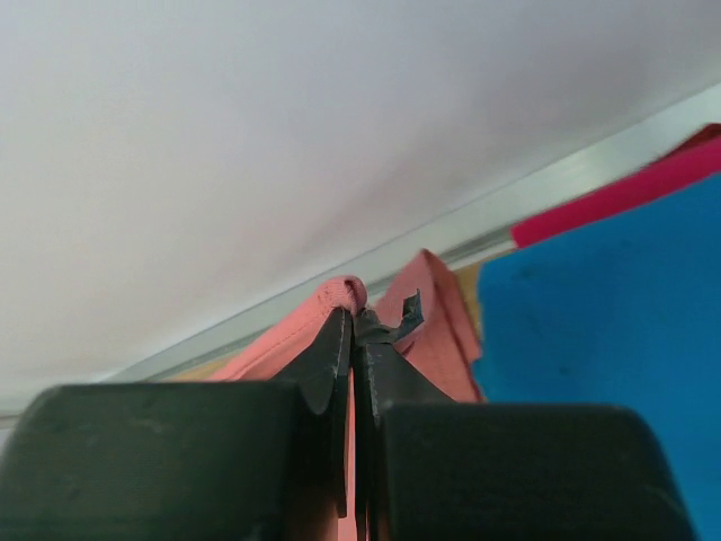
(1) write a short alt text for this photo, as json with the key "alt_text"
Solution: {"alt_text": "a dark two-fingered gripper at a piece of salmon-pink cloth, with blue and red items to the right and a pale wall behind"}
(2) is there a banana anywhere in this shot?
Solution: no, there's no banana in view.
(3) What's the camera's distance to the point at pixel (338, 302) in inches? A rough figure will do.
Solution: 6 in or so.
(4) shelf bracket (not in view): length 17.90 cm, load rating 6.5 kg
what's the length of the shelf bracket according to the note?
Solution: the note gives the shelf bracket's length as 17.90 cm.
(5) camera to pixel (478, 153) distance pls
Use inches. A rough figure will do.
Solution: 8 in.
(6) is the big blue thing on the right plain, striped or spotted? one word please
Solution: plain
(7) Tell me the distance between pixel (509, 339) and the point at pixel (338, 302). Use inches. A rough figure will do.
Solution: Close to 2 in.
